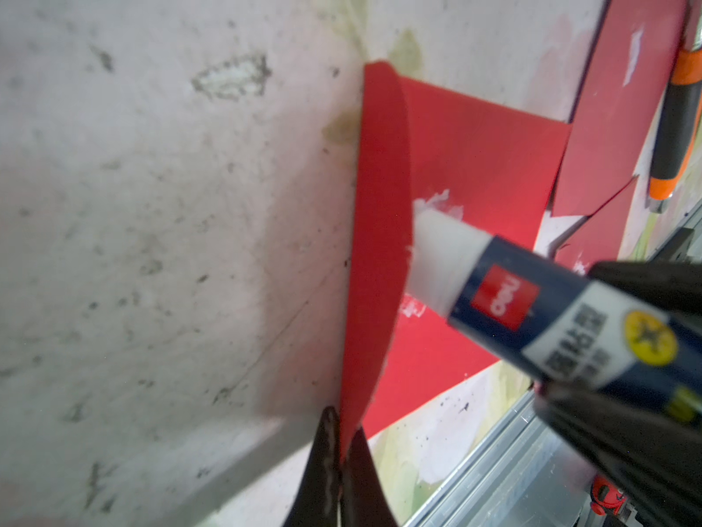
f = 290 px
Comparing the uncapped glue stick at (517, 300) and the orange-handled wrench at (682, 118), the more distant object is the orange-handled wrench.
Comparing the point at (53, 500) and the point at (242, 441), the more distant object is the point at (242, 441).
Comparing the point at (620, 507) and the point at (189, 372), the more distant object is the point at (620, 507).
Measured in 3D, the distance from the uncapped glue stick at (517, 300) to the point at (402, 338) is 0.051 m.
The distance separating the orange-handled wrench at (682, 118) and the point at (242, 441) is roughly 0.290 m.
The camera depth at the point at (402, 338) is 0.109 m.
Looking through the camera, the point at (547, 16) is about 0.102 m away.
